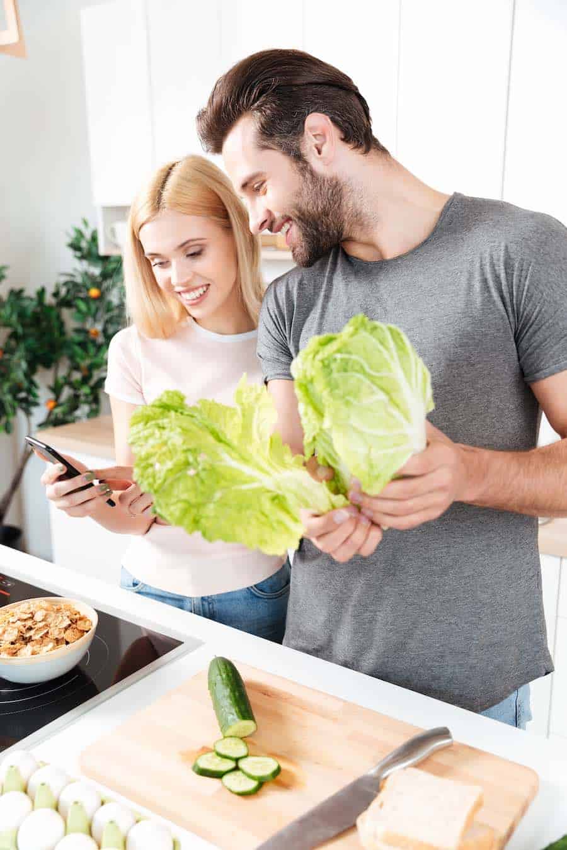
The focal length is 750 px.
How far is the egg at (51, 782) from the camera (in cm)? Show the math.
Opposite edges: (28, 781), (69, 781)
Real span: about 4.9 cm
Span in the image = 69 - 28 = 41 px
Distance = focal length * real span / span in the image = 750 * 4.9 / 41 = 89.6 cm
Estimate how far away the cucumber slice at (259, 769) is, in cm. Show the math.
Opposite edges: (238, 767), (281, 768)
Real span: about 5.3 cm
Span in the image = sqrt((281 - 238)^2 + (768 - 767)^2) = 43 px
Distance = focal length * real span / span in the image = 750 * 5.3 / 43 = 92.4 cm
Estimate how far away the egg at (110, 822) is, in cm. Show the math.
Opposite edges: (122, 803), (101, 847)
Real span: about 5.4 cm
Span in the image = sqrt((122 - 101)^2 + (847 - 803)^2) = 49 px
Distance = focal length * real span / span in the image = 750 * 5.4 / 49 = 82.7 cm
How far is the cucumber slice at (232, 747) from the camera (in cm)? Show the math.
Opposite edges: (213, 745), (248, 752)
Real span: about 4.5 cm
Span in the image = sqrt((248 - 213)^2 + (752 - 745)^2) = 36 px
Distance = focal length * real span / span in the image = 750 * 4.5 / 36 = 93.8 cm
